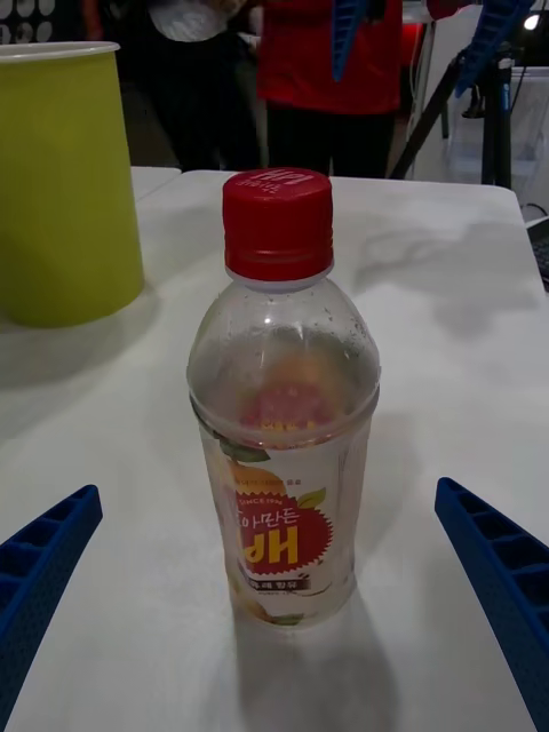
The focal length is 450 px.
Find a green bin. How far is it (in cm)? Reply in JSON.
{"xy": [58, 183], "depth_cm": 37.4}
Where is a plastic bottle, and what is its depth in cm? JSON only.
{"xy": [284, 402], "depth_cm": 13.4}
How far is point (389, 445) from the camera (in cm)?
31.7
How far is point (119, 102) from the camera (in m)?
0.402
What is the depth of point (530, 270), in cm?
51.3
